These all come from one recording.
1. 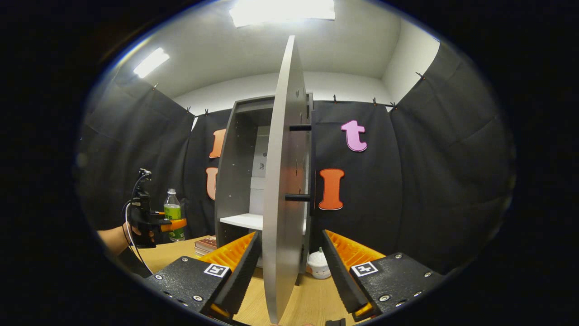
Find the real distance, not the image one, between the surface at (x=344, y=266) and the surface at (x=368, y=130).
Approximately 90.9 cm.
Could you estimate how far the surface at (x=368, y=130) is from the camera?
It's about 79.1 cm away.
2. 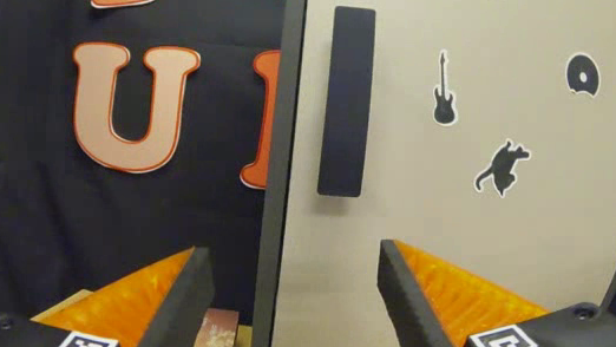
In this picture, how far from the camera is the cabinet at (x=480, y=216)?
Somewhere near 31.5 cm.
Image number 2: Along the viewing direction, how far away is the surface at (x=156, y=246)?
Estimated at 74.8 cm.
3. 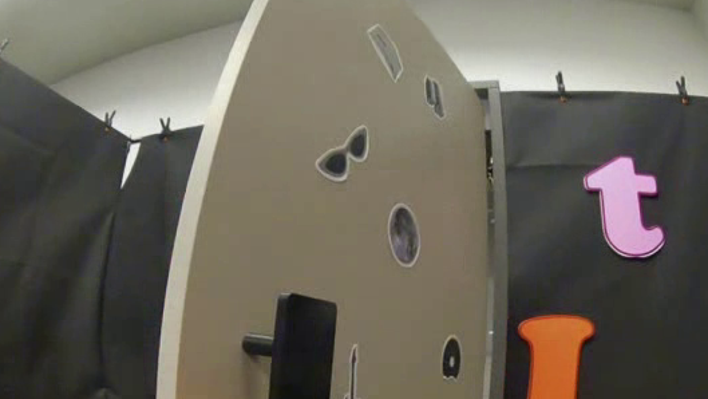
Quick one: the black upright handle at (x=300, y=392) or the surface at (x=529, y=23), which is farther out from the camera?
The surface at (x=529, y=23) lies farther out.
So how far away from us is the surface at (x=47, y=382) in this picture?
Its depth is about 82.2 cm.
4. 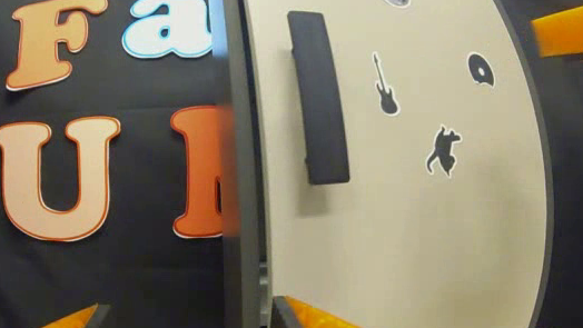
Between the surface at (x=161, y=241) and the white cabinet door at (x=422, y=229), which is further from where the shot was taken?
The surface at (x=161, y=241) is deeper.
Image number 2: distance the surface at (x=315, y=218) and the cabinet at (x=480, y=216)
approx 14.7 cm
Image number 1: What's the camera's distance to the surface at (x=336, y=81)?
It's about 161.3 cm away.
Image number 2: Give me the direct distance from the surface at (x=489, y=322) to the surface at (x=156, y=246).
About 75.9 cm, straight-line.
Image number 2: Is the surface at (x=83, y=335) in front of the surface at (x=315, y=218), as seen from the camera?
yes
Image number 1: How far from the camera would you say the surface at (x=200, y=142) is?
96.3 cm, roughly.
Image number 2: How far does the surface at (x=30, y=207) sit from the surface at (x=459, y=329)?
It's about 96.5 cm.
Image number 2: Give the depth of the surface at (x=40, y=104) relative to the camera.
71.9 cm from the camera.
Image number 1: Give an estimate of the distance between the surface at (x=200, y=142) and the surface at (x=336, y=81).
Just about 186.3 cm.
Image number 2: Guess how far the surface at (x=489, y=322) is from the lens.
Looks like 9.5 cm.
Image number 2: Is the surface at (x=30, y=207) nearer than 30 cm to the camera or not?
no
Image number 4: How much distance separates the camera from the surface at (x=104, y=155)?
The depth is 62.9 cm.
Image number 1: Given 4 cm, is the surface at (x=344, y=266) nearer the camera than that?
no
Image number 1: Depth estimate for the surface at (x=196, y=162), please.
Around 92.0 cm.
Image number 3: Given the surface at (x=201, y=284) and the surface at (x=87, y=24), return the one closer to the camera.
Should be the surface at (x=201, y=284).
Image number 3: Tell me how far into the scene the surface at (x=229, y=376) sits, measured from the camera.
That's 13.8 cm.
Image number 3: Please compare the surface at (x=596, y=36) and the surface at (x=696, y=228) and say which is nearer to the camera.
The surface at (x=696, y=228) is in front.
